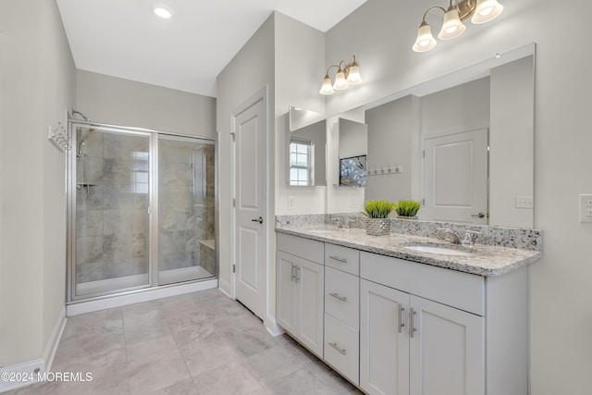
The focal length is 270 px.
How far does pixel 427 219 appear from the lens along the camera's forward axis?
1.77m

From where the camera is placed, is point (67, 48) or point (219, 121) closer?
point (67, 48)

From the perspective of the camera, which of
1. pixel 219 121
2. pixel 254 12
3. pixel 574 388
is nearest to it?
pixel 574 388

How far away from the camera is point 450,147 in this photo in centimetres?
166

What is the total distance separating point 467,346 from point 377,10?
2.25 meters

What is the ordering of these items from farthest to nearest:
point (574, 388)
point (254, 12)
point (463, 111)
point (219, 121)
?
point (219, 121), point (254, 12), point (463, 111), point (574, 388)

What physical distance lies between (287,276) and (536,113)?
1807mm

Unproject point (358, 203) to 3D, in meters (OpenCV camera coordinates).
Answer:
(0.53, 0.05, 2.27)

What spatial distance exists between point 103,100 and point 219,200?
1.86m

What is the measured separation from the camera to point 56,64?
214 centimetres

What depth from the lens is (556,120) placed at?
1234 millimetres

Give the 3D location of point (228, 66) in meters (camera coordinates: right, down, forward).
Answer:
(-0.80, -1.55, 3.17)

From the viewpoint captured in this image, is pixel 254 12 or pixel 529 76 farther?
pixel 254 12

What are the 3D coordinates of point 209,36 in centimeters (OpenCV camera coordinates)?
(-84, -156, 261)

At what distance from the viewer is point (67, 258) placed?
2.72 meters

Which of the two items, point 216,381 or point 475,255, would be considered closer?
point 475,255

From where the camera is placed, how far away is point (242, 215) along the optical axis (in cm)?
287

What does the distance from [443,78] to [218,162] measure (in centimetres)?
264

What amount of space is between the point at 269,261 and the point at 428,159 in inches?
58.9

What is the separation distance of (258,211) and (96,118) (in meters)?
2.44

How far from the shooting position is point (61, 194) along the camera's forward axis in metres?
2.51

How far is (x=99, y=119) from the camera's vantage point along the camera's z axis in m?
3.28

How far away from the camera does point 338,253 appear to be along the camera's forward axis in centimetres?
165
